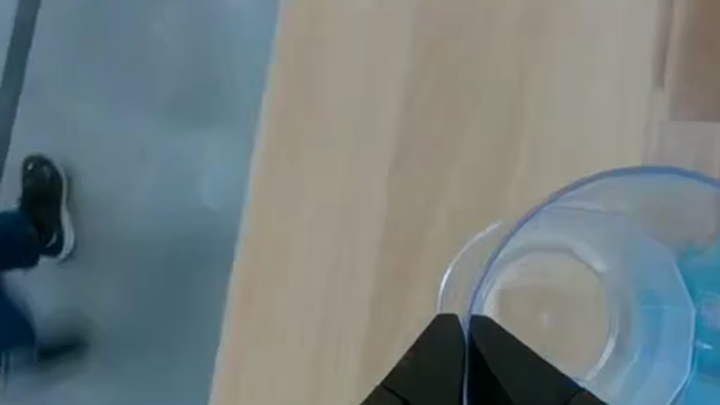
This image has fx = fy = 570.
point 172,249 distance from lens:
1.443 m
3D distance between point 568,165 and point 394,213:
0.089 m
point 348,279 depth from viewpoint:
0.290 m
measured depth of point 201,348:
1.379 m
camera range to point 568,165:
0.268 m
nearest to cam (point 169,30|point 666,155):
Point 666,155
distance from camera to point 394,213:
0.289 m
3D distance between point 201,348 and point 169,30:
0.811 m
